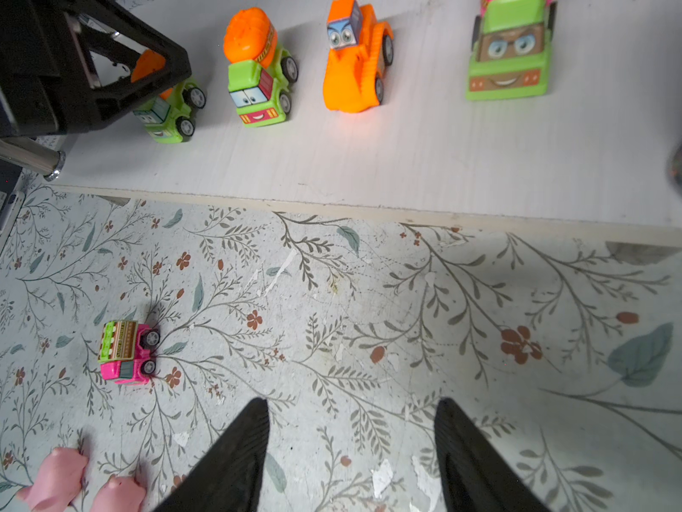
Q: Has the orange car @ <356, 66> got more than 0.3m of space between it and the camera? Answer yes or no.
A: no
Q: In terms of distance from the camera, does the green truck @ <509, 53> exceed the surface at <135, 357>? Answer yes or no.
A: no
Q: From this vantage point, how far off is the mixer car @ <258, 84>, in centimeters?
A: 15.3cm
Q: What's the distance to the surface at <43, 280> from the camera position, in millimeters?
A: 379mm
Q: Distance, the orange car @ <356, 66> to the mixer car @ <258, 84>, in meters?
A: 0.055m
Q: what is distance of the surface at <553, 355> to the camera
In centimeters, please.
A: 14.3cm
